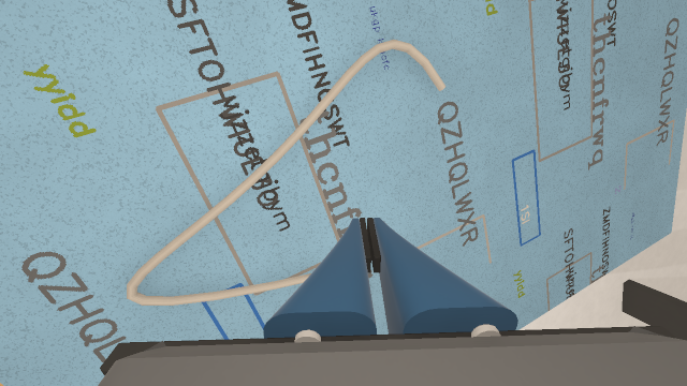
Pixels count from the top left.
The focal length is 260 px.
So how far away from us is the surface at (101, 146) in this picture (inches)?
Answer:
4.7 inches
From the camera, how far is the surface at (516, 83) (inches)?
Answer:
7.3 inches
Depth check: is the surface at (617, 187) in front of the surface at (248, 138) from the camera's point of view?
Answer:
No
